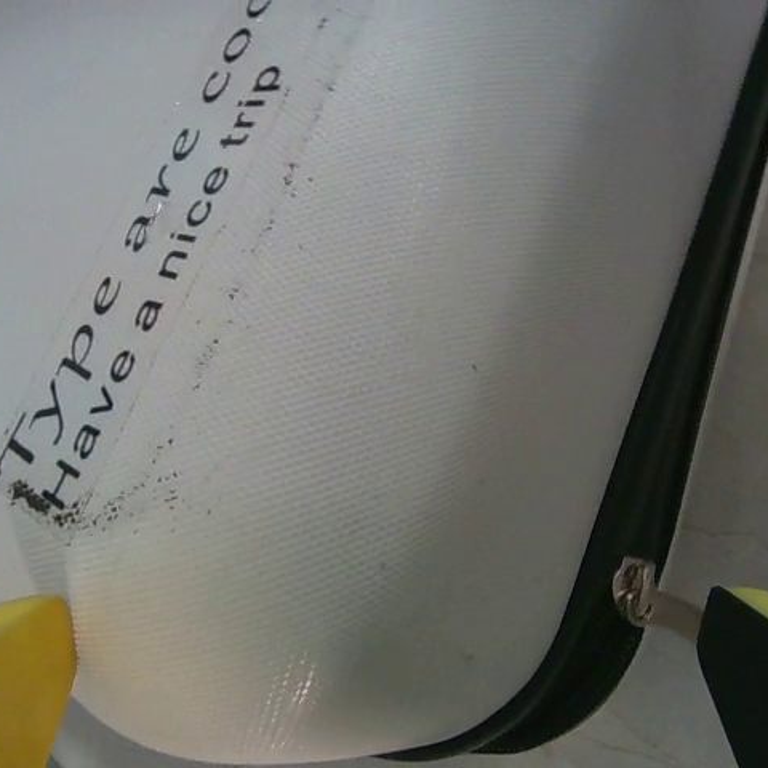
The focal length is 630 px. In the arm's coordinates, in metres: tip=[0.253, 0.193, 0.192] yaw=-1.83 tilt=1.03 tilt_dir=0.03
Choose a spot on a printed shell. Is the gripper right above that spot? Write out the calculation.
Printed shell: at (356, 400)
Spot straight below the gripper: (389, 623)
Gap right in the picture ≈ 0.005 m, ignoring height (the point only appears left of the landing spot because of the viewpoint)
Gap up in the picture ≈ 0.026 m
Picture right, in the arm's axes = (cos(yaw), sin(yaw)) = (cos(-1.83), sin(-1.83)) = (-0.256, -0.967)
Picture up, in the arm's axes = (-sin(yaw), cos(yaw)) = (0.967, -0.256)
Move = gap right × picture right + gap up × picture up = 0.005 × (-0.256, -0.967) + 0.026 × (0.967, -0.256) = (0.024, -0.011) m
Goal = tip + move = (0.253, 0.193) + (0.024, -0.011) = (0.277, 0.182) m
Length of the move = √(0.024² + (-0.011)²) = 0.026 m
Lined up (within 0.02 m)? 0.026 ≥ 0.02, so no
